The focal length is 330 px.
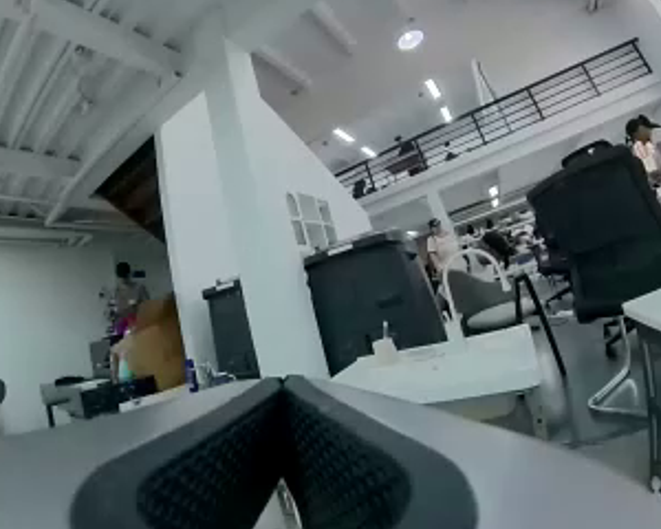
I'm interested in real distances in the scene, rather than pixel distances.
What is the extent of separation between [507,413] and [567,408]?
90.0cm

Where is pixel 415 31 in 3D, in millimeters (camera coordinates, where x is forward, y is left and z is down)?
(5030, -1609, -4031)

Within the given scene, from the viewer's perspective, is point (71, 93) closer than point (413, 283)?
No

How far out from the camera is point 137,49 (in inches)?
59.50

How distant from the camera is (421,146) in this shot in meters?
6.66

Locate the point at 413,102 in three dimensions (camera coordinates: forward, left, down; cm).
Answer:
(667.0, -185.8, -344.7)

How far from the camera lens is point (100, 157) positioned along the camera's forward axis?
2268 millimetres

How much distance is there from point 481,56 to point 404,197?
3.28 meters

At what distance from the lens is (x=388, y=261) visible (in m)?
1.52

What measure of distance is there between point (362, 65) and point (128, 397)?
23.151 feet

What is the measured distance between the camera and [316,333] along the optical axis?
1.56 meters

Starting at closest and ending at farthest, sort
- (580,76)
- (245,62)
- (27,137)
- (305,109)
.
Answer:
(245,62)
(27,137)
(580,76)
(305,109)

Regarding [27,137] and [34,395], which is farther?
[34,395]

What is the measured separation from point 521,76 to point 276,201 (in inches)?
257.88

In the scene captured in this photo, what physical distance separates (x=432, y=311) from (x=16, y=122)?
3.18 meters

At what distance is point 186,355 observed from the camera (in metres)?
2.03

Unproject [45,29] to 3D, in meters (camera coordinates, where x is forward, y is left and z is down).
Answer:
(1.107, 1.482, -1.207)

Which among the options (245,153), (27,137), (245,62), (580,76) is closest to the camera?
(245,153)

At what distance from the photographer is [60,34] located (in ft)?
3.88

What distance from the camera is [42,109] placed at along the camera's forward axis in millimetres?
1776

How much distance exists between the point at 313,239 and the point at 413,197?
3.97 metres

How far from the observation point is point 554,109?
5384 millimetres

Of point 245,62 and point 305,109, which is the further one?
point 305,109
